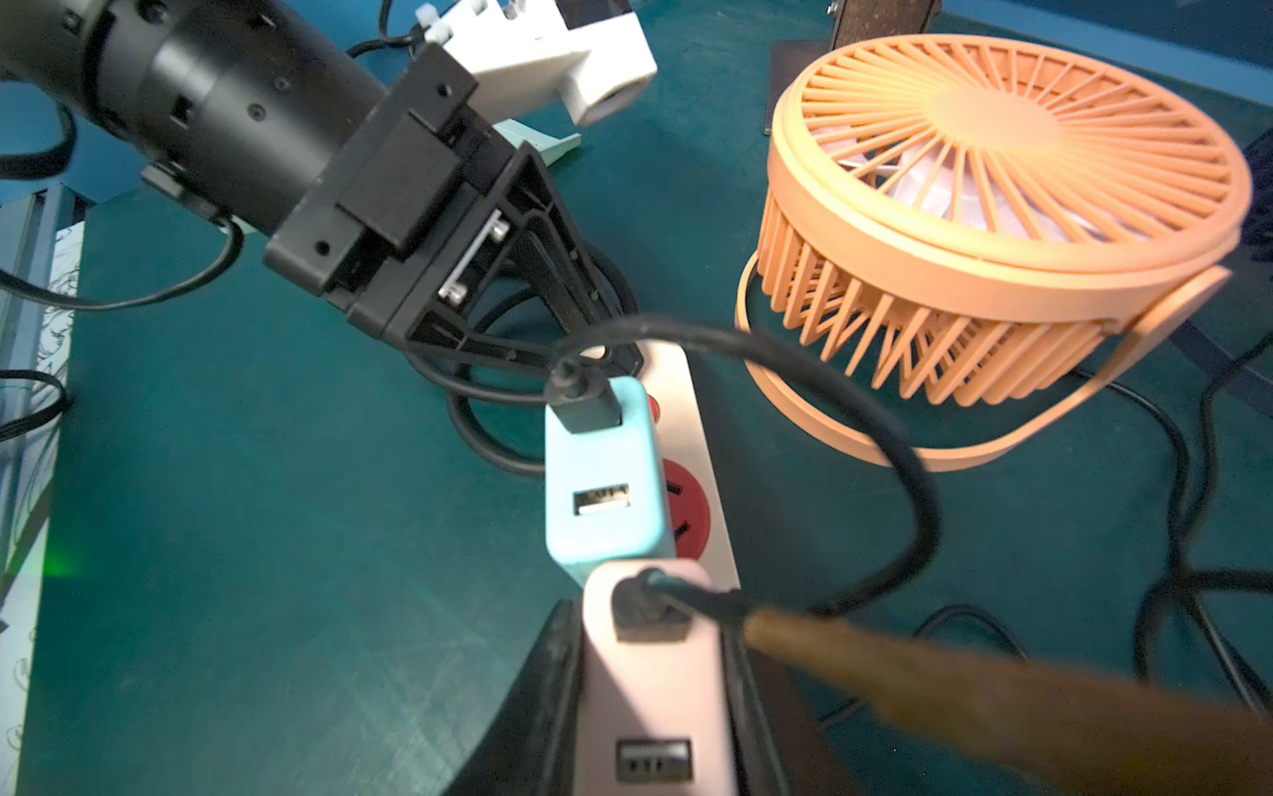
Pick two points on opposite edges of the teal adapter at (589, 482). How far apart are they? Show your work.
Physical size ≈ 2.5 cm
Endpoints: (546, 490), (662, 471)
Size in pixels = sqrt((662 - 546)^2 + (490 - 471)^2) = 118 px
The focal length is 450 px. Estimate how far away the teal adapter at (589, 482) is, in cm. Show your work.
Depth = focal length * physical size / size in pixels = 450 * 2.5 / 118 = 9.5 cm
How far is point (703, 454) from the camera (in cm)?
18.2
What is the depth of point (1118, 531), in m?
0.168
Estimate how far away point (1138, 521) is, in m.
0.169
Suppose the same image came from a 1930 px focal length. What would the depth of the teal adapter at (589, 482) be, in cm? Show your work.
Depth = focal length * physical size / size in pixels = 1930 * 2.5 / 118 = 40.9 cm
